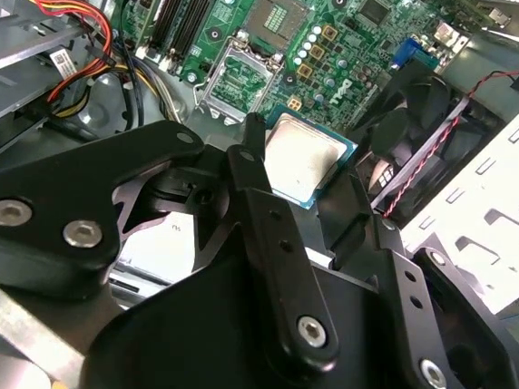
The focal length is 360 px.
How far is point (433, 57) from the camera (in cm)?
28.7
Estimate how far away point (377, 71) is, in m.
0.32
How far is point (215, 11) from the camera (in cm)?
29.3
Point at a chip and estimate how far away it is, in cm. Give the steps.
Location: (276, 18)
Edge pixels: (254, 4), (299, 29)
Apparent size = sqrt((299 - 254)^2 + (29 - 4)^2) = 51 px
Real size ≈ 4.2 cm
Distance = focal length * real size / apparent size = 360 * 4.2 / 51 = 29.6 cm
